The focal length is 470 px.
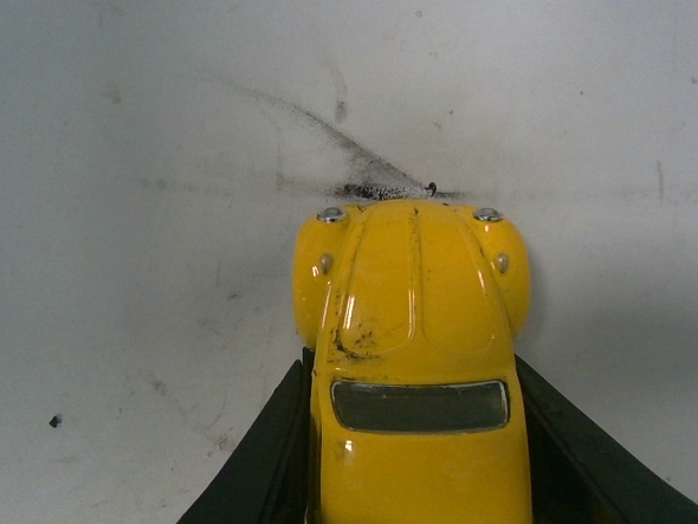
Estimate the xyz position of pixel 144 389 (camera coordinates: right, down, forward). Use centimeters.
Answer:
(-4.6, 2.9, 10.5)

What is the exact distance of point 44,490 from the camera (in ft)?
0.337

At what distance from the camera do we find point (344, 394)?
79 mm

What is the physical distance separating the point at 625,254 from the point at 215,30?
0.116 m

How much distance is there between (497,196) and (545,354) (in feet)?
0.132

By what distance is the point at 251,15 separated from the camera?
115 millimetres

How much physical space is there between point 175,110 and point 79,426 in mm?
75

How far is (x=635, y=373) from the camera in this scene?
0.381ft

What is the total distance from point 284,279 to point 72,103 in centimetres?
6.4

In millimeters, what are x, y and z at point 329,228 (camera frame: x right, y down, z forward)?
(-4, -7, 93)

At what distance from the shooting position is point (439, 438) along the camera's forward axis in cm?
7.4

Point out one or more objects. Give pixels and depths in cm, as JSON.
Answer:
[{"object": "yellow beetle toy", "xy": [415, 364], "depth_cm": 8.1}]

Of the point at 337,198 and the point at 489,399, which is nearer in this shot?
the point at 489,399

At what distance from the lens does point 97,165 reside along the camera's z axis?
0.352 ft

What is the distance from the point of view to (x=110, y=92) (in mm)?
109

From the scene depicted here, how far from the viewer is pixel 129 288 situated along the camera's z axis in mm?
106

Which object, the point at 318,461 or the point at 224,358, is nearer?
the point at 318,461
